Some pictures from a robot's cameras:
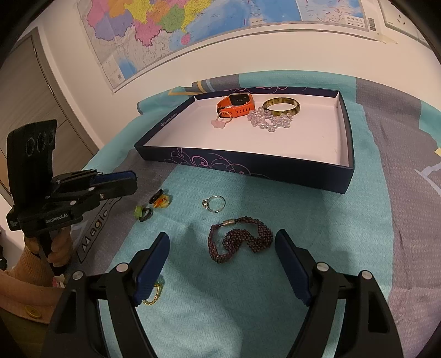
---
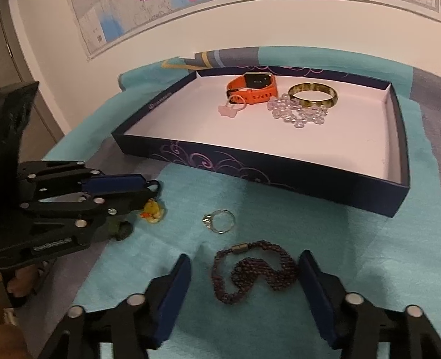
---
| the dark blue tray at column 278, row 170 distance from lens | 15 cm |
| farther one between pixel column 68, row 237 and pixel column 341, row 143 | pixel column 341, row 143 |
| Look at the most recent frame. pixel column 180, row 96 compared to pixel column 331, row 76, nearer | pixel column 331, row 76 |
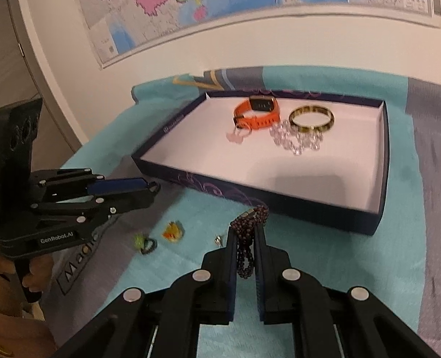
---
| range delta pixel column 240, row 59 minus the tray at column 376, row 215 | 27 cm |
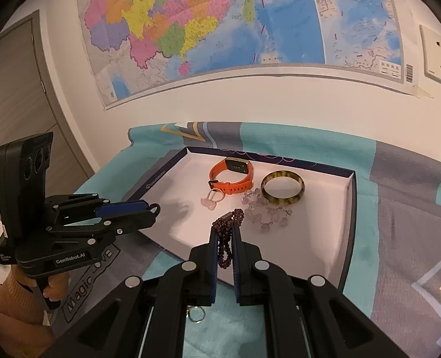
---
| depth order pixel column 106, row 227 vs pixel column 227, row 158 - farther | pixel column 227, row 158 |
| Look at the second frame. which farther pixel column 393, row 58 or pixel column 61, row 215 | pixel column 393, row 58 |
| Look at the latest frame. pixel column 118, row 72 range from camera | 44 cm |
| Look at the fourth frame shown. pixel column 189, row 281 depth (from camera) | 7 cm |
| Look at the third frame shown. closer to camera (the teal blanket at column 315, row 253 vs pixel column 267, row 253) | pixel column 267, row 253 |
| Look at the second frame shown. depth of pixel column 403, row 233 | 10 cm |
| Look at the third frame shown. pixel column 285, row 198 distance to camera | 17 cm |
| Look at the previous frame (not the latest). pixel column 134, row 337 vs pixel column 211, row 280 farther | pixel column 211, row 280 |
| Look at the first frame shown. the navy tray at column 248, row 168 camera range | 16 cm |
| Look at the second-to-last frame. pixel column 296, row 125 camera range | 26 cm |
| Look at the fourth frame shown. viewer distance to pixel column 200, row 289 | 6 cm |
